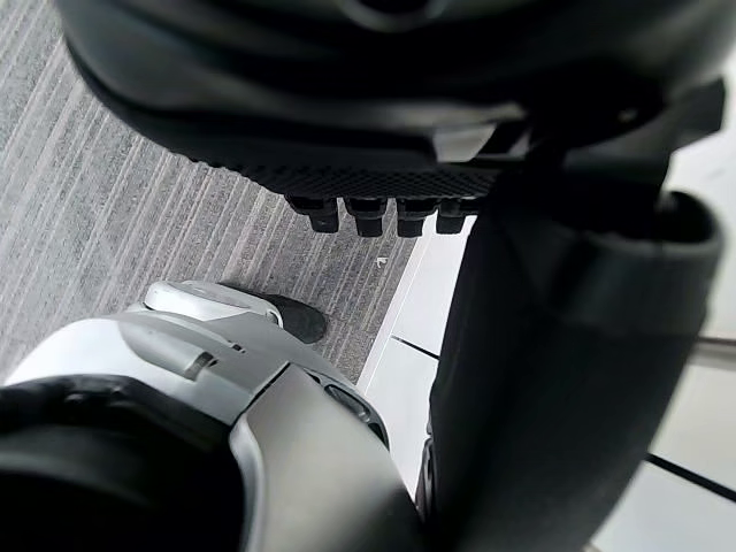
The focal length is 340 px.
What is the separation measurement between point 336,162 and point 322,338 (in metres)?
0.563

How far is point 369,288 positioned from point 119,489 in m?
0.574

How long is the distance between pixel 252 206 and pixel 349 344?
286mm

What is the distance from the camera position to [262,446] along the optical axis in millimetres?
61

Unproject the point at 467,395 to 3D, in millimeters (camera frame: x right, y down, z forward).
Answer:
(14, 17, 59)

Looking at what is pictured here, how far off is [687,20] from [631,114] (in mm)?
11

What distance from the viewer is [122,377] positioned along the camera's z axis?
0.281ft

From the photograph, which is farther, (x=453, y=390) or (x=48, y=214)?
(x=48, y=214)

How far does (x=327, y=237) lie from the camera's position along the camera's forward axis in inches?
23.71

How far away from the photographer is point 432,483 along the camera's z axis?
7.0 cm

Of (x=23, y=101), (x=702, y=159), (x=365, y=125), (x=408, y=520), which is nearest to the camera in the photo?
(x=365, y=125)

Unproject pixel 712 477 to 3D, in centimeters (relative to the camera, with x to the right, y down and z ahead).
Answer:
(9.4, 5.3, 9.8)

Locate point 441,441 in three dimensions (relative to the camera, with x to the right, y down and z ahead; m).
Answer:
(0.011, 0.028, 0.065)

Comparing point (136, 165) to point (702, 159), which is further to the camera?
point (136, 165)

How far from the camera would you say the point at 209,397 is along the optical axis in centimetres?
8.7

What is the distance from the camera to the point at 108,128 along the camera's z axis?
21.11 inches

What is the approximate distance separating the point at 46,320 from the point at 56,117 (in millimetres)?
311

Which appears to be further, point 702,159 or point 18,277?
point 18,277

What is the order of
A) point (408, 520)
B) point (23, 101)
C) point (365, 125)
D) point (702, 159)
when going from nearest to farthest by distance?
point (365, 125) → point (408, 520) → point (702, 159) → point (23, 101)

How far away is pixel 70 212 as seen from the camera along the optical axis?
528mm

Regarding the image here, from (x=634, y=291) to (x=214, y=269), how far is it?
2.003 ft

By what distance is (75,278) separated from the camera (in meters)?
0.531

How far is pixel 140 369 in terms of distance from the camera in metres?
0.090
